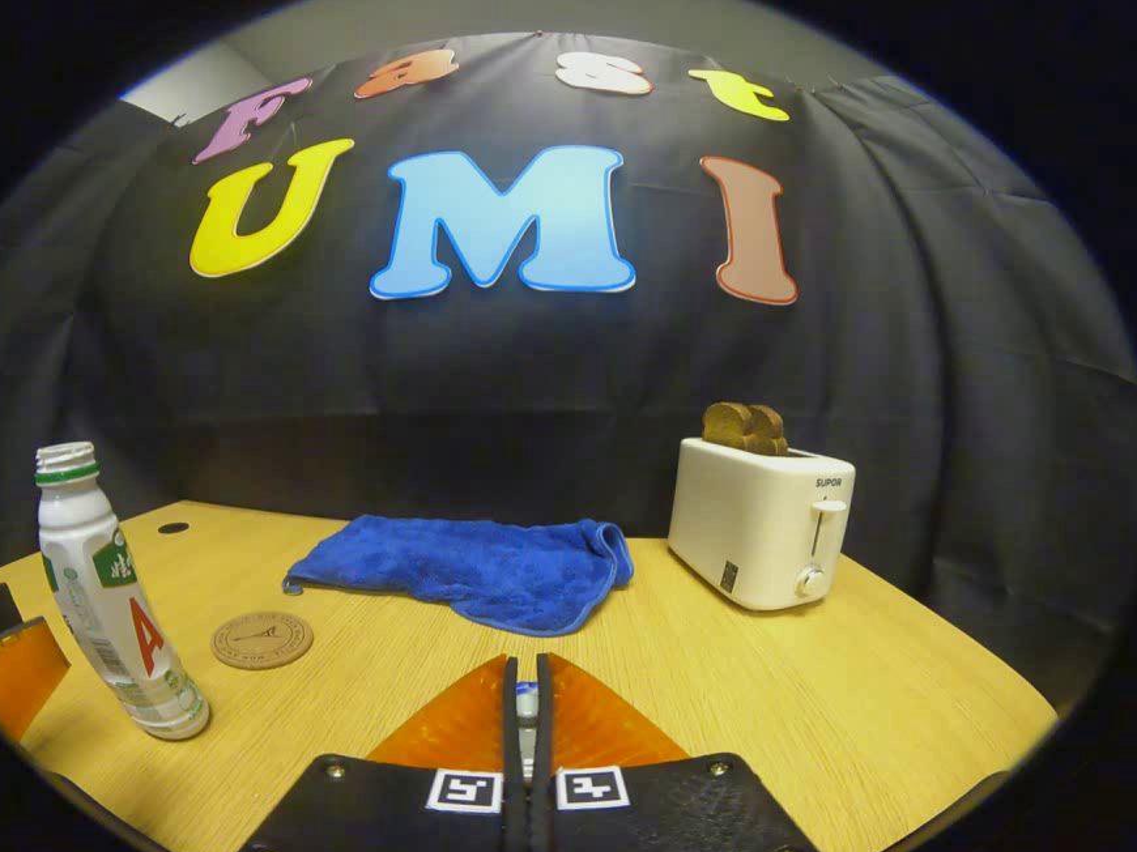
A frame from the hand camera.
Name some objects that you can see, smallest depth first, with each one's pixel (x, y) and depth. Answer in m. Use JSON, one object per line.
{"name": "round brown coaster", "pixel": [263, 639], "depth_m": 0.275}
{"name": "white toaster", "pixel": [767, 532], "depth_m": 0.317}
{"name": "blue towel", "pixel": [546, 580], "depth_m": 0.394}
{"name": "blue letter M", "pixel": [563, 191], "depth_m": 0.464}

